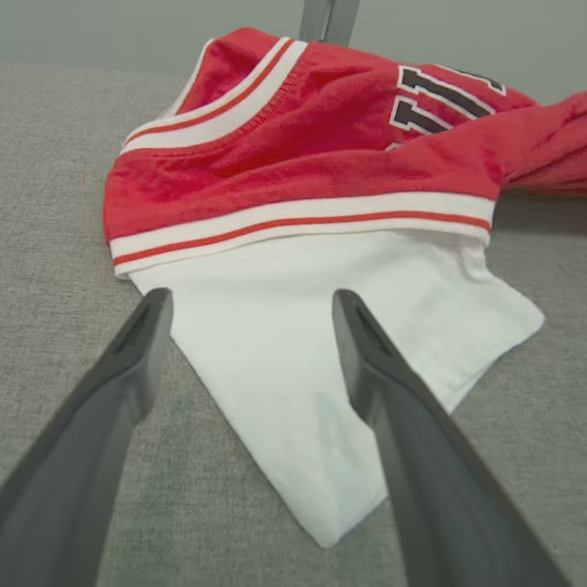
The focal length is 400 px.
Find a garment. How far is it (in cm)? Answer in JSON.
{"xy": [307, 184], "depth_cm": 17.5}
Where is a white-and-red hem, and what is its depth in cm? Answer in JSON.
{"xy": [423, 210], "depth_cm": 16.4}
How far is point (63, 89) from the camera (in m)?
0.284
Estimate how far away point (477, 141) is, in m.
0.171
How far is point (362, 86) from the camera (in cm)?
17.8
